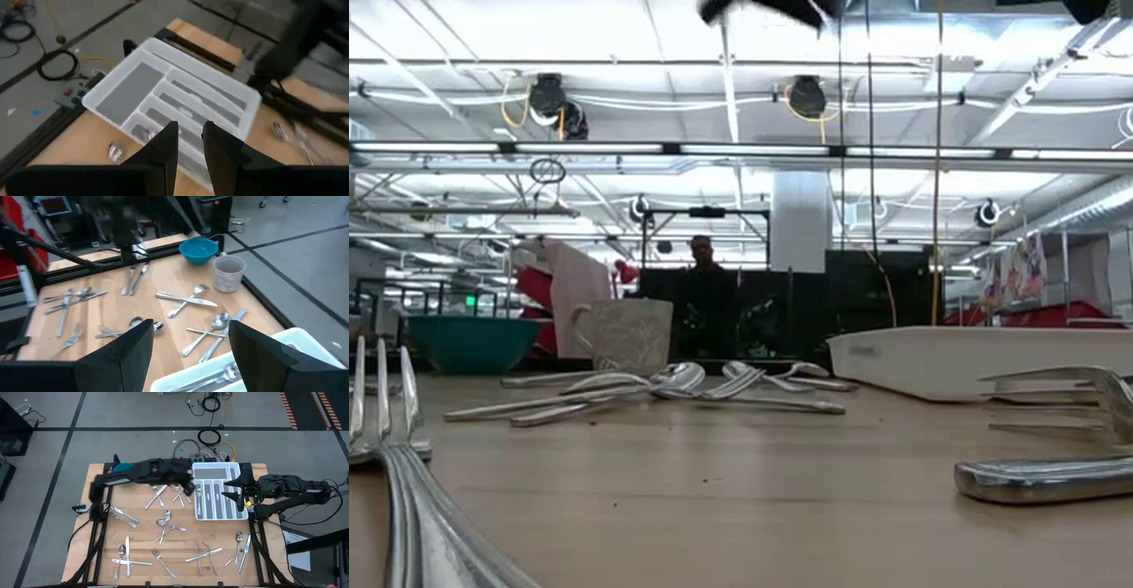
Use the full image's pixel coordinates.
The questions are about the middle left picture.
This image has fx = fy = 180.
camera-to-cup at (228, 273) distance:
0.540 m.
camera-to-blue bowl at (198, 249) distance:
0.759 m.
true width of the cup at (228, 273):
0.088 m.
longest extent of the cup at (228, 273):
0.127 m.
